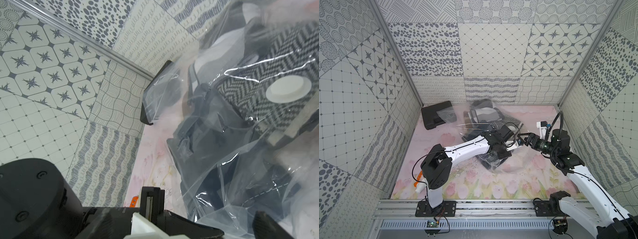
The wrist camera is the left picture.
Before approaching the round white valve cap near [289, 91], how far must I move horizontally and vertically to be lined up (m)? right by 0.160, up by 0.033
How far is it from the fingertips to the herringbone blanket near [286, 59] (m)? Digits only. 0.280
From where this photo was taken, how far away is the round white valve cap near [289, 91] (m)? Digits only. 0.234
